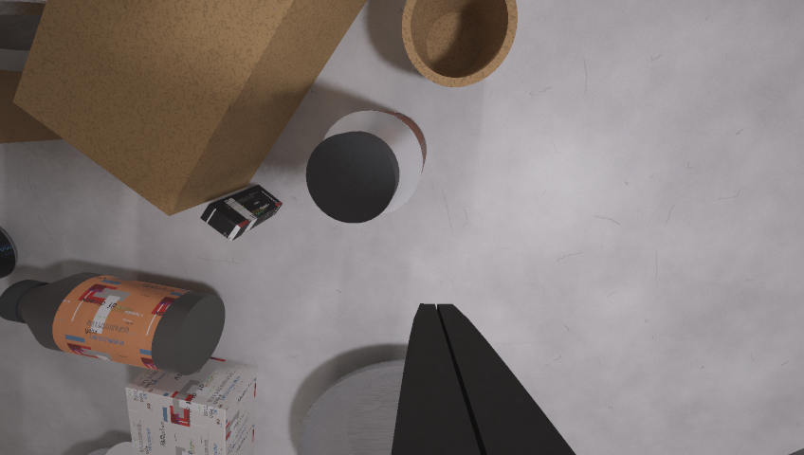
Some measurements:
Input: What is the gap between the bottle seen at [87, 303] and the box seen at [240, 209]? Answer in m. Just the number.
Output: 0.072
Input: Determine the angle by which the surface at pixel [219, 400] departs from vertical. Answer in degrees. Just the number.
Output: 0
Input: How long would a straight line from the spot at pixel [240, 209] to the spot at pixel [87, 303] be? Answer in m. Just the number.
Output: 0.130
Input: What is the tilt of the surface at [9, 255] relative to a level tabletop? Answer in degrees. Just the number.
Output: 89
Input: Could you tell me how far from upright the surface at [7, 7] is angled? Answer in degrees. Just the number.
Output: 35
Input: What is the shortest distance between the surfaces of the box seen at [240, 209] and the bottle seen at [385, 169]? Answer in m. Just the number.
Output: 0.062
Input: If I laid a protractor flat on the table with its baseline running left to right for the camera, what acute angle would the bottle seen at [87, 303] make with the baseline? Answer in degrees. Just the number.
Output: 8
